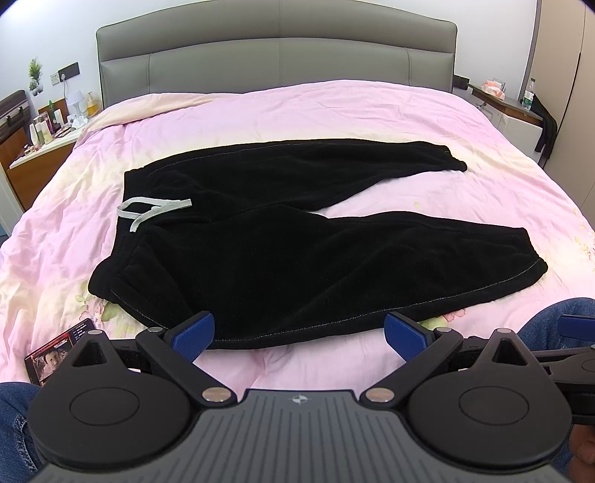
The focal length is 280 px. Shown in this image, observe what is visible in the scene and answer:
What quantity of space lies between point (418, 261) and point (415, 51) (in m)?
1.16

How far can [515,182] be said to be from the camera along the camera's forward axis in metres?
0.85

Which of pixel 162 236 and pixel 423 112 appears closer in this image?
pixel 162 236

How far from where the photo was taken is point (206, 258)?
48.7cm

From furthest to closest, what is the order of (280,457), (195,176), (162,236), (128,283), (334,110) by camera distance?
1. (334,110)
2. (195,176)
3. (162,236)
4. (128,283)
5. (280,457)

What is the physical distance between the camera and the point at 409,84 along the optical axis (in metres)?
1.12

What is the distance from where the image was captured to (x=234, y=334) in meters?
0.42

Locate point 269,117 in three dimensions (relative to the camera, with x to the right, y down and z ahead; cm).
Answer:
(-11.6, -47.7, 90.7)

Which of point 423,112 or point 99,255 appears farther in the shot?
point 423,112

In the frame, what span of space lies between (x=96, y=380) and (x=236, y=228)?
0.50m

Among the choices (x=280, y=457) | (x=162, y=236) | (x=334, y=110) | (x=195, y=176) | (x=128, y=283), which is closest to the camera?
(x=280, y=457)

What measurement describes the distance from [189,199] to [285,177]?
0.25 meters

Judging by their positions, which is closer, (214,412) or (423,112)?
(214,412)

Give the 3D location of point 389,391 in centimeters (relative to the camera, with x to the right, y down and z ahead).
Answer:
(2.3, 3.7, 6.1)

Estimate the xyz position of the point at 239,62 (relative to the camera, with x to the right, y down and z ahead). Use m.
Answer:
(-0.277, -0.833, 0.989)

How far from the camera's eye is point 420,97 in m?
1.08

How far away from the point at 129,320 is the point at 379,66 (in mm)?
1360

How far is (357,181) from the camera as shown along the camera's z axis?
732mm

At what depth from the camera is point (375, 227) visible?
60.5 cm

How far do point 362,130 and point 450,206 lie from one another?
42.0 cm

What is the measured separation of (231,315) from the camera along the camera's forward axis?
1.421 feet

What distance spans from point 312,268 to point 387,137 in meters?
0.65

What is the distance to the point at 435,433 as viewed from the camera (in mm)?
44
